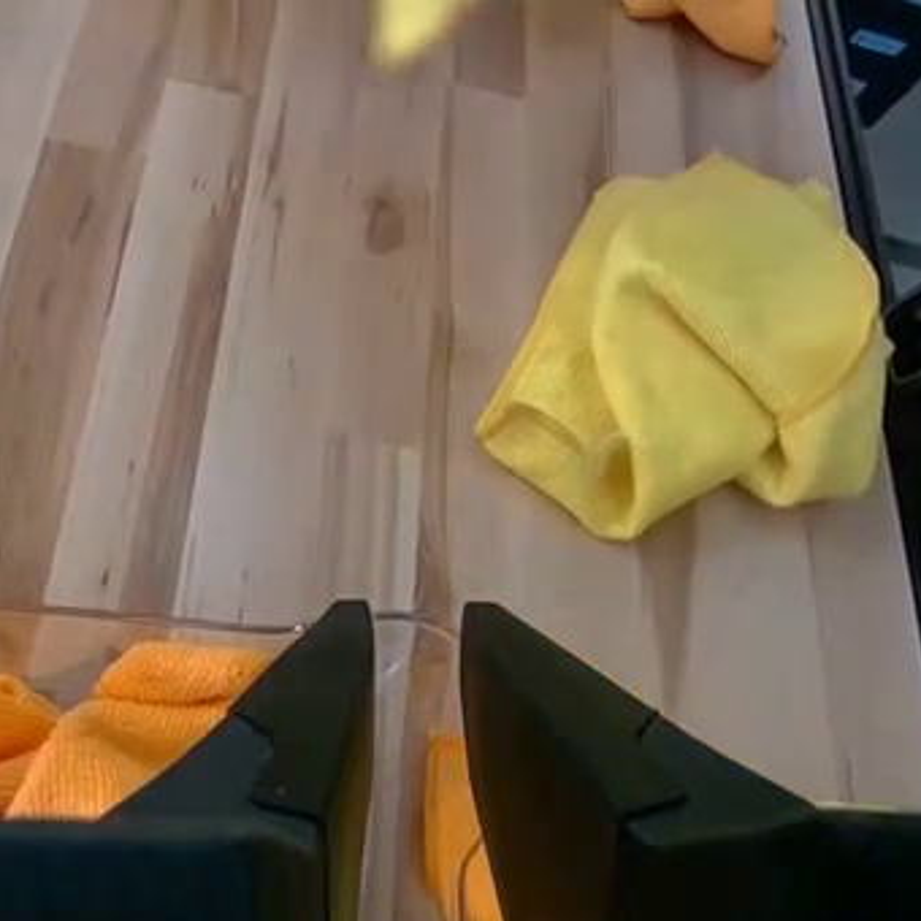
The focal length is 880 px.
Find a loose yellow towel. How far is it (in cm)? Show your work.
Location: (700, 339)
Edge pixels: (500, 382), (880, 307)
Span in pixels = sqrt((880 - 500)^2 + (382 - 307)^2) = 387 px
True span: about 15.5 cm
Distance = focal length * true span / span in pixels = 880 * 15.5 / 387 = 35.2 cm
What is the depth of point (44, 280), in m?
0.35
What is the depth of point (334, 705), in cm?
7.6
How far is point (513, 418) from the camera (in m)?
0.34
